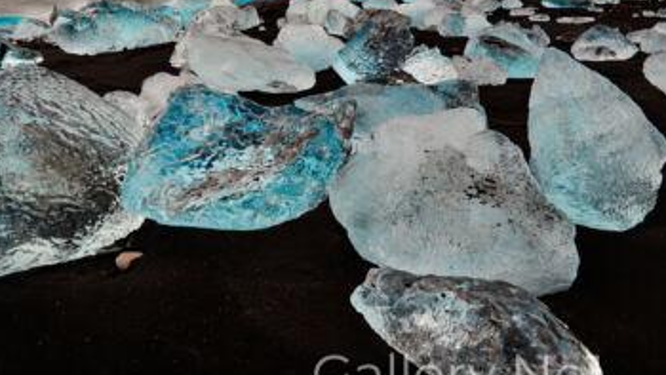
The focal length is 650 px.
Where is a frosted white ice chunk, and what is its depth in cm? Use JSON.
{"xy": [453, 204], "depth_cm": 158.0}
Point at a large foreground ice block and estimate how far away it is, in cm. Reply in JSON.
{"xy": [6, 181], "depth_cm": 158.2}
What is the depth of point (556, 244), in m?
1.517
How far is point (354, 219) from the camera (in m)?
1.659
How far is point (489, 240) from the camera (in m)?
1.525
